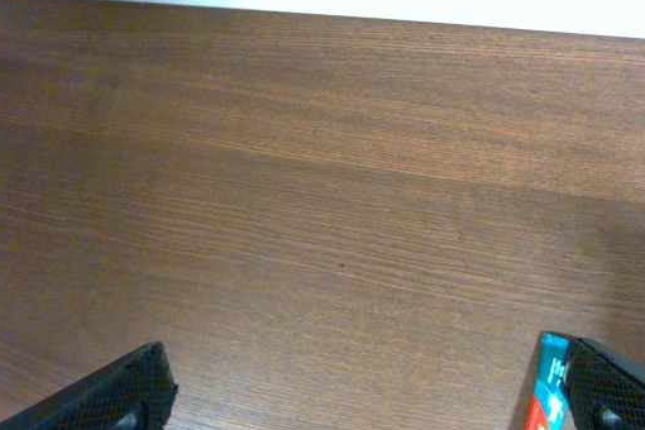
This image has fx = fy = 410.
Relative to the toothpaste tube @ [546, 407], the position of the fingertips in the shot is higher.
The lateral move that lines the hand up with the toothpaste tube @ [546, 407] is 13.8 centimeters to the right.
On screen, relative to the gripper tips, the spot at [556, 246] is higher.
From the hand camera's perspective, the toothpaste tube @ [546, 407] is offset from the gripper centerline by 20.6 centimeters down.
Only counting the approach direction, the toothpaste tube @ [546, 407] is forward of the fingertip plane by 15.4 centimeters.
